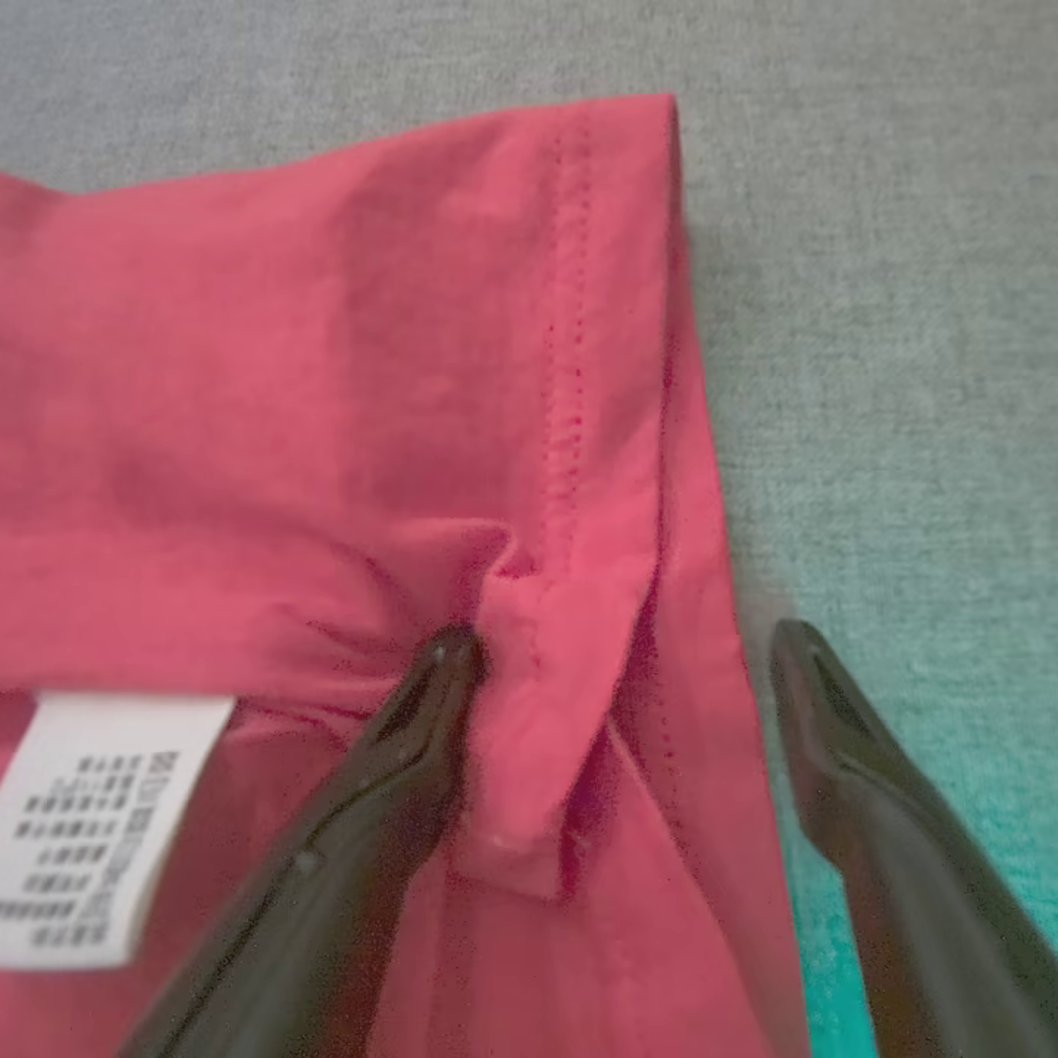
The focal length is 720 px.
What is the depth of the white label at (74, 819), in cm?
7.6
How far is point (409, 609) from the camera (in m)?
0.10
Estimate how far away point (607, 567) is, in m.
0.10
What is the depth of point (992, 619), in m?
0.10
